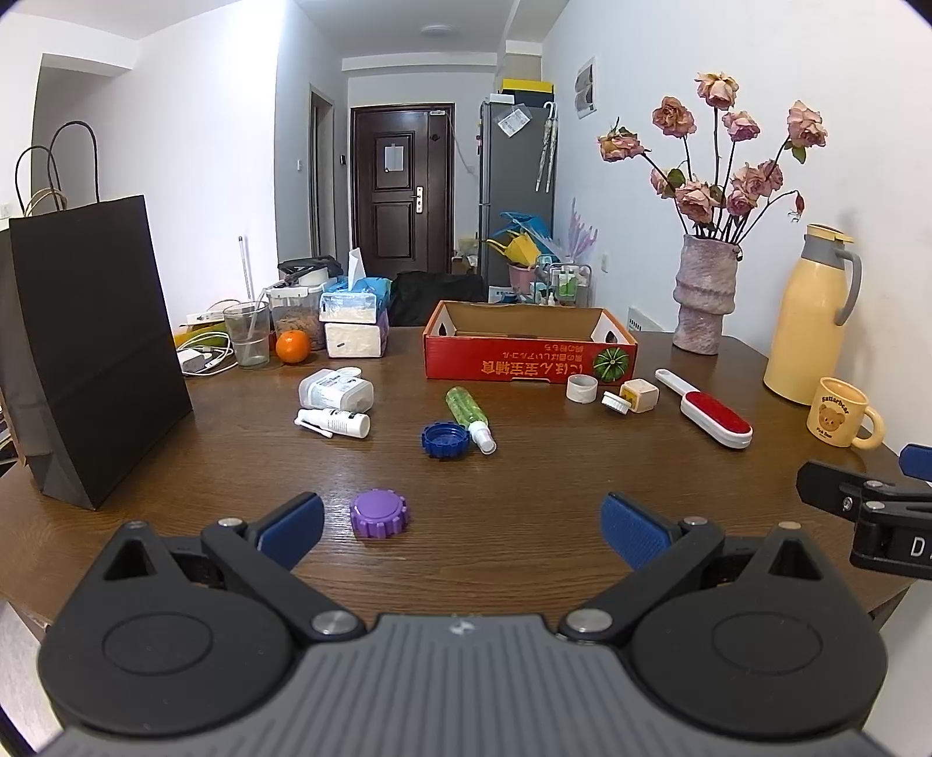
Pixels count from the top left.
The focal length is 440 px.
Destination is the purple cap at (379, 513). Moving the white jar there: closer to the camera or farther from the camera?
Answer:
closer
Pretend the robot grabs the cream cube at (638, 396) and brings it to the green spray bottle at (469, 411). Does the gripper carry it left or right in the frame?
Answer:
left
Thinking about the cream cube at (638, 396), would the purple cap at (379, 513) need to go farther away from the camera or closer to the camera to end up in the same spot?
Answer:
farther
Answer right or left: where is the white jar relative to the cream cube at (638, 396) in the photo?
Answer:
left
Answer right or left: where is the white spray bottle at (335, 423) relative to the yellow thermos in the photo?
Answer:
left
